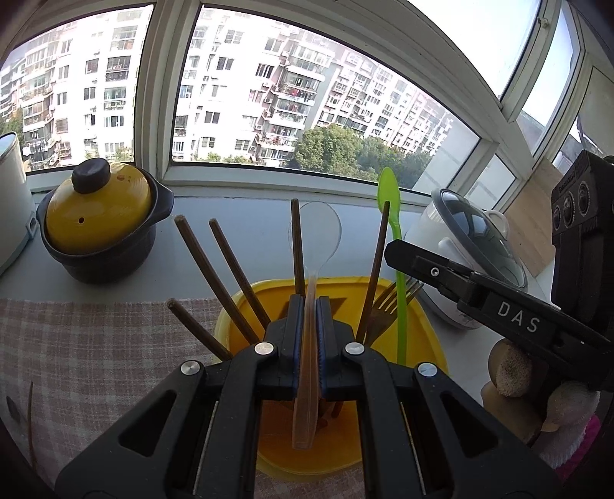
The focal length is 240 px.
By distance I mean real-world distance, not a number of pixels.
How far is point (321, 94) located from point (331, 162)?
0.166 m

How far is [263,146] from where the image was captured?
41.7cm

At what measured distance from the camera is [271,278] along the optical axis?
315 mm

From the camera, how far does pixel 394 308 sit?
166 millimetres

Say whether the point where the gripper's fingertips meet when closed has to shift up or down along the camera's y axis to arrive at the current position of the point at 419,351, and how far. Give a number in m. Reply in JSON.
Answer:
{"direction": "down", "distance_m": 0.047}

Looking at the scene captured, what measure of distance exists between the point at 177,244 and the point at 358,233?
1.077 feet

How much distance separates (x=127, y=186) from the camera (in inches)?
7.82

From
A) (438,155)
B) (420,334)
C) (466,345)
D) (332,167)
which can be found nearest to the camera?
(420,334)

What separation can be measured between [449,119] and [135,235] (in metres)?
0.716

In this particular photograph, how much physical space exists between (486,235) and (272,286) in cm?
37.9

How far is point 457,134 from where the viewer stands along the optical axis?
55.4 cm

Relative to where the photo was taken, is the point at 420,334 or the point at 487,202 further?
the point at 487,202

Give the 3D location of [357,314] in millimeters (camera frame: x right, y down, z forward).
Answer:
(41, 61, 189)

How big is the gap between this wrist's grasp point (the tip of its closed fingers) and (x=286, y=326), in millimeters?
40

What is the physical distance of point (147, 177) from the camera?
243 millimetres

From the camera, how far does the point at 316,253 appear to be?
15.1 cm

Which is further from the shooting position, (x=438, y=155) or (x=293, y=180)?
(x=438, y=155)

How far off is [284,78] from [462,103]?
1.344 feet

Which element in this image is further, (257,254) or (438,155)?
(438,155)

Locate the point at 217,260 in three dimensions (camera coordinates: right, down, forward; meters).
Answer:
(-0.120, 0.024, 0.298)

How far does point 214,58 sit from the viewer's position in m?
0.256

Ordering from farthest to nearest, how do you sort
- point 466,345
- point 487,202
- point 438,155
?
point 487,202 → point 438,155 → point 466,345

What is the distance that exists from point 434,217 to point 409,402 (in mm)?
348

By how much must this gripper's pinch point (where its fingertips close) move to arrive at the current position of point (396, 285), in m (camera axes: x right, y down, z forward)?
(0.060, -0.006, 0.021)

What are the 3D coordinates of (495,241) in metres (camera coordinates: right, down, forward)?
(0.332, -0.002, 0.321)

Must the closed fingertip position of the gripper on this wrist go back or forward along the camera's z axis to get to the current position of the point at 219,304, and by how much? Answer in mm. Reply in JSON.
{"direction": "forward", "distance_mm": 123}

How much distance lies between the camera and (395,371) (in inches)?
2.72
